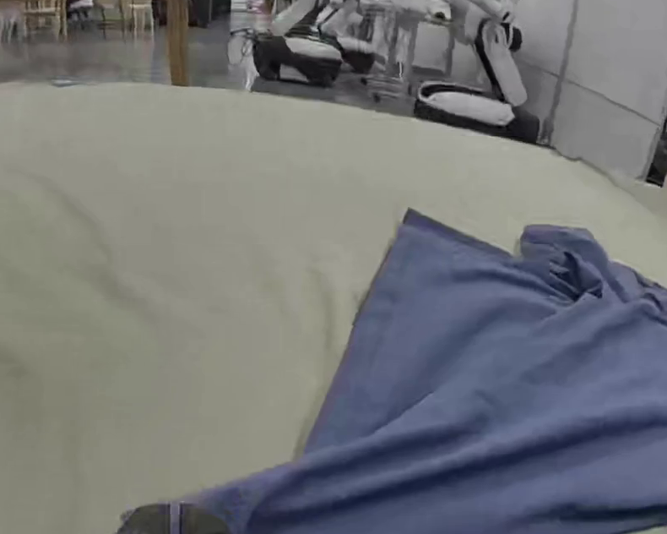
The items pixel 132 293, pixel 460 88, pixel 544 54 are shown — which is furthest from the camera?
pixel 544 54

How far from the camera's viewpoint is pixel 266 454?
0.788 ft

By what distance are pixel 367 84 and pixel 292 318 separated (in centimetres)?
415.5

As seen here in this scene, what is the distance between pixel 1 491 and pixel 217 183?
0.424 m

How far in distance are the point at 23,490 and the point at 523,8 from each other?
175.64 inches

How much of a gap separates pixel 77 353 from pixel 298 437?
0.147 metres

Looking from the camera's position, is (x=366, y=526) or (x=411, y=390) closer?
(x=366, y=526)

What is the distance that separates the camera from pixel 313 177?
2.025ft

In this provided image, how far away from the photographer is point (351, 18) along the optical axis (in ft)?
15.318

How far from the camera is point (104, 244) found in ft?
1.258

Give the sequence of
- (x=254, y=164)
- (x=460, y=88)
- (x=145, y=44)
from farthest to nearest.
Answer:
(x=145, y=44) → (x=460, y=88) → (x=254, y=164)

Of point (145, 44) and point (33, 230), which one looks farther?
point (145, 44)

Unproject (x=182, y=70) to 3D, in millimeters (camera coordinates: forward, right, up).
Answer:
(1687, -533, 764)

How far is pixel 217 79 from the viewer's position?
12.087ft

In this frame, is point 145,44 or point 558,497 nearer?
point 558,497

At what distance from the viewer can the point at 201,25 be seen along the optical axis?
23.325 ft

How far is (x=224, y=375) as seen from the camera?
28.2cm

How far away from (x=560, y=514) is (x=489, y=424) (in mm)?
70

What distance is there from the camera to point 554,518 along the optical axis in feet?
0.779

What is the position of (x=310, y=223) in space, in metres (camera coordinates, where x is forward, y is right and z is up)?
(0.494, -0.023, 0.044)

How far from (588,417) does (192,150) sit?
0.568 m

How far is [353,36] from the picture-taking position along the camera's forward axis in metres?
4.789

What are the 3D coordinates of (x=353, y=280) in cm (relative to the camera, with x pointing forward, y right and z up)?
(41.4, 1.7, -1.1)
